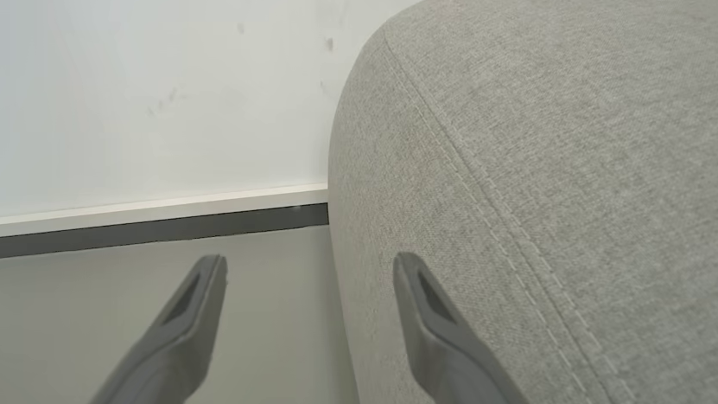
Input: Quick one: depth of the dark baseboard near (47,236), in cm? Format: JSON
Output: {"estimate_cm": 55.2}
Input: From the camera, how far is point (231,201), in cm? Format: JSON
Output: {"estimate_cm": 54.2}
Input: Which is at a greater distance from the camera, point (472,136) or point (651,295)? Format: JSON
Output: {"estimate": "point (472,136)"}
Input: More than 100 cm between the camera and point (219,399)? Format: JSON
Output: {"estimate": false}
Input: How far does the camera sit from point (175,213), in cm? Format: JSON
Output: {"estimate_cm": 54.1}
Input: what is distance of point (515,117) to the camera
(in cm) Format: JSON
Output: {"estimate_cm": 16.9}
Input: Estimate the camera's range to point (155,112). (in cm) Format: JSON
Output: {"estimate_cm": 47.1}
